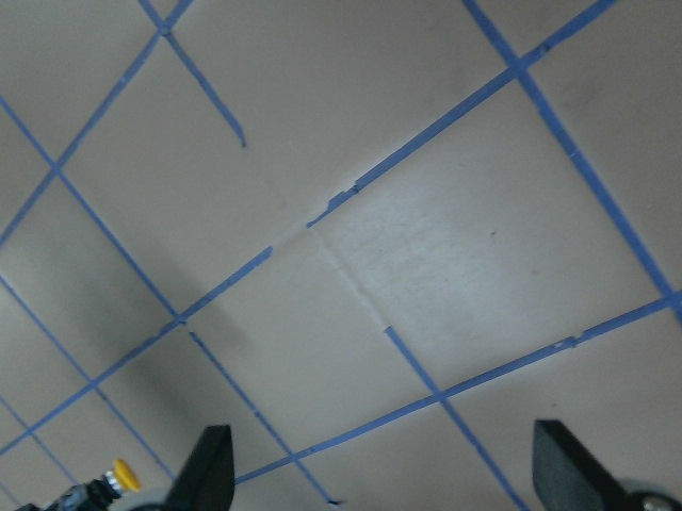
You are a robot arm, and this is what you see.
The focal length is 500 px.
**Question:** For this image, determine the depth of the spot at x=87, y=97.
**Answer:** 55.0 centimetres.

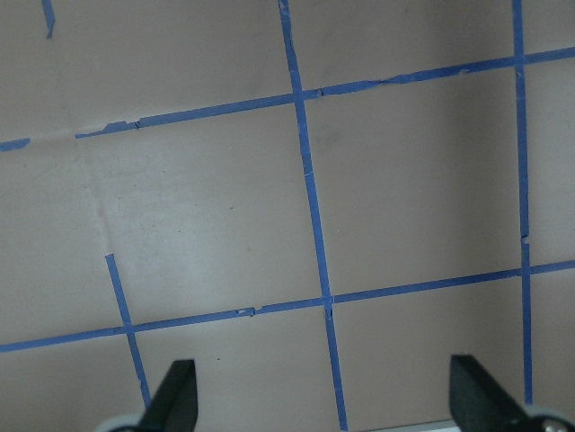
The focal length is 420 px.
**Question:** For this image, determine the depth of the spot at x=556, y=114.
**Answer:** 45.3 centimetres.

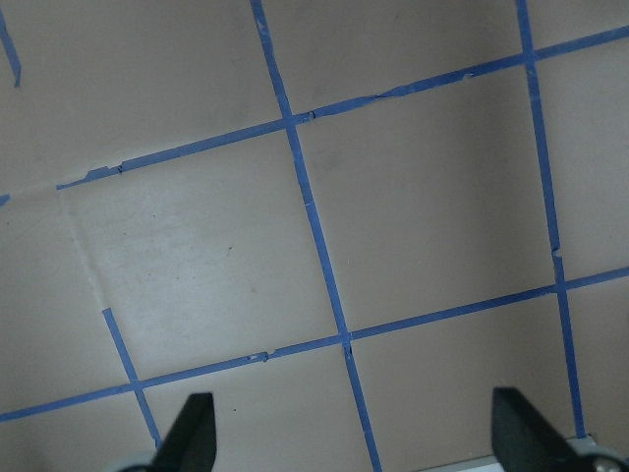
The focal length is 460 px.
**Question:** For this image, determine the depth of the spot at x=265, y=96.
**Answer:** 44.6 centimetres.

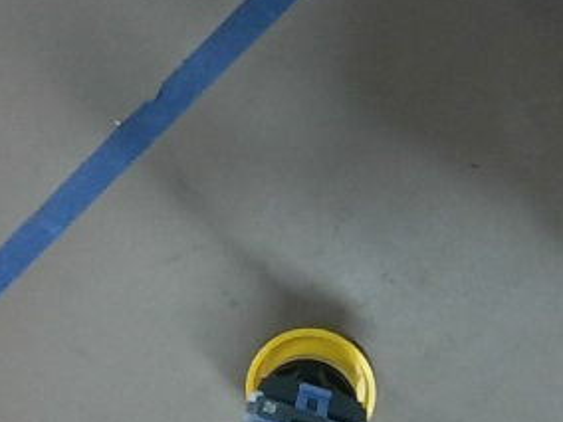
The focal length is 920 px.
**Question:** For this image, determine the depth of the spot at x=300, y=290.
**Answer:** 27.9 centimetres.

